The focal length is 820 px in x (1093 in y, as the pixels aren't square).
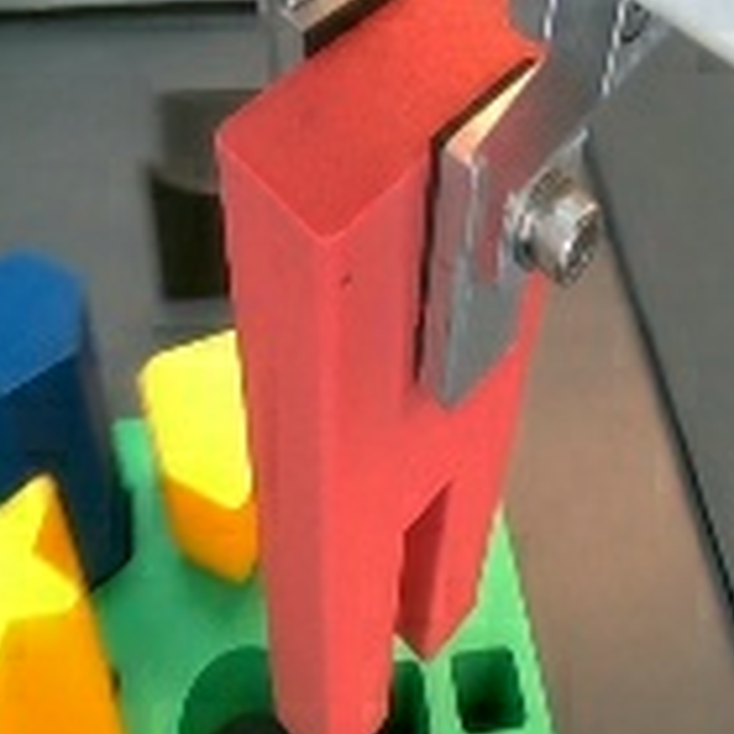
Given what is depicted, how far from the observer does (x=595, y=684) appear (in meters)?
0.380

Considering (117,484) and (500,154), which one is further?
(117,484)

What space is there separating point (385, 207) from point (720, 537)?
0.356 m

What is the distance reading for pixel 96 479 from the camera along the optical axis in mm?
302

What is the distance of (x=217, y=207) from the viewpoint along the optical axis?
0.453m

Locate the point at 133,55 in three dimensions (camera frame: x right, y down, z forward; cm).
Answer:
(-17.0, -16.9, 60.6)

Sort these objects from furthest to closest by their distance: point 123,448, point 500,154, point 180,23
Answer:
point 180,23, point 123,448, point 500,154

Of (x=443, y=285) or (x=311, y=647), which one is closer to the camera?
(x=443, y=285)

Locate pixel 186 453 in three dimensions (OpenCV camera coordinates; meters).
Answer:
(-0.068, 0.025, 0.308)

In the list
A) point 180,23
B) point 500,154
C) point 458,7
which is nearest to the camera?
point 500,154

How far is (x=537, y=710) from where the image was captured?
319 mm

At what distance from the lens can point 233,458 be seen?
309 mm

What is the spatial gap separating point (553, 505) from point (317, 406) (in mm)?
316

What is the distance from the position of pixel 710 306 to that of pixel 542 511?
0.449ft

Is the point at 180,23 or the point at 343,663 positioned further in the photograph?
the point at 180,23

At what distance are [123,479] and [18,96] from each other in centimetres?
32.7

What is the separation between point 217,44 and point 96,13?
0.094m

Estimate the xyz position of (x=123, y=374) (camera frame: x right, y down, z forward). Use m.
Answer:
(-0.136, 0.004, 0.455)

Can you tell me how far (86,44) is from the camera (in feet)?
1.995

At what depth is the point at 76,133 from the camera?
55.8cm

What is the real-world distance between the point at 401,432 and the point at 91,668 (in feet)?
0.442

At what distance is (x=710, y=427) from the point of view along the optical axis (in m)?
0.442

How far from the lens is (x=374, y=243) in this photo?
122 millimetres
